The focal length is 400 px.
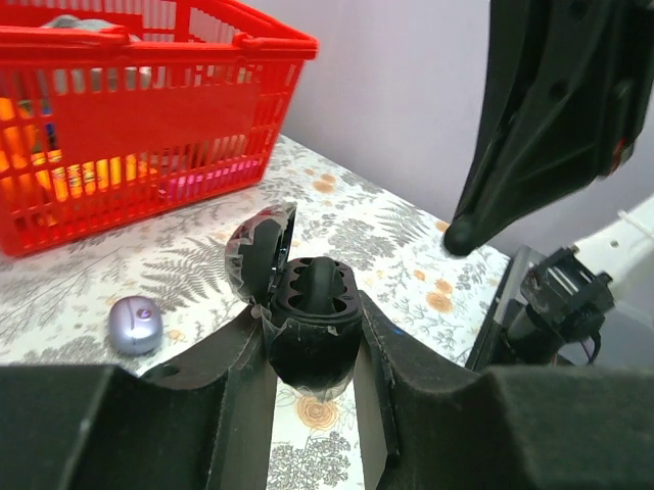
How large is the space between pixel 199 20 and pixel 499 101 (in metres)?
0.638

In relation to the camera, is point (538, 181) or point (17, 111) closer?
point (538, 181)

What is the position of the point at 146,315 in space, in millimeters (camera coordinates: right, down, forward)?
(-168, 66, 389)

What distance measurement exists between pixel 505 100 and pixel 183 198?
0.464m

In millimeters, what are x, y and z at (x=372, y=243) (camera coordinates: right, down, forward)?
(85, -8, 640)

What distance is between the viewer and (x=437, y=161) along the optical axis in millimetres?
766

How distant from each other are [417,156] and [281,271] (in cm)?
72.1

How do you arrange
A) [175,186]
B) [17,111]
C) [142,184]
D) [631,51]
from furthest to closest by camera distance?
1. [175,186]
2. [142,184]
3. [17,111]
4. [631,51]

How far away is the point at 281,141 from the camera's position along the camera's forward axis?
0.850 m

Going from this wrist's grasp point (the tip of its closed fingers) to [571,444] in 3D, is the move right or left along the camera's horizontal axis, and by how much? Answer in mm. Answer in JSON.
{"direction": "right", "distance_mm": 20}

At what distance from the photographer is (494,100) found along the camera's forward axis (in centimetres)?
20.3

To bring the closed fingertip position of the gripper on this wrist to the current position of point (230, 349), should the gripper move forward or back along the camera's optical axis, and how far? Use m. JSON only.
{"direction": "back", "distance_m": 0.061}

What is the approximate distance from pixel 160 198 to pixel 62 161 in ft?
0.508

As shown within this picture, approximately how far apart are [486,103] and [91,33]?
32.4 cm

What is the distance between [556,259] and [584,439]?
0.490 m

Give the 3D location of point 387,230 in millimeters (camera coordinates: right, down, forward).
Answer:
(117, -31, 683)

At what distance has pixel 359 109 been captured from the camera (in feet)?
2.640

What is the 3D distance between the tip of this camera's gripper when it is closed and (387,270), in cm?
45.8

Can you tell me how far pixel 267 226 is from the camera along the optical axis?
0.102 metres

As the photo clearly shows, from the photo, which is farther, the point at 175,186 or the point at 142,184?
the point at 175,186

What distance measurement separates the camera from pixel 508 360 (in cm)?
50.2

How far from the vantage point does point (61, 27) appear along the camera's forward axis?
19.99 inches

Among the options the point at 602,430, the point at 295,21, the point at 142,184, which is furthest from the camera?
the point at 295,21

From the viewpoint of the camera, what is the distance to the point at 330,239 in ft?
2.024

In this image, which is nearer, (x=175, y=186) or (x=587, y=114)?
(x=587, y=114)

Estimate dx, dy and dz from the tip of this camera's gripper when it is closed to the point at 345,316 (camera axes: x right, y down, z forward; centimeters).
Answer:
(0.9, 0.0, -4.2)

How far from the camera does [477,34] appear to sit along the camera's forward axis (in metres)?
0.643
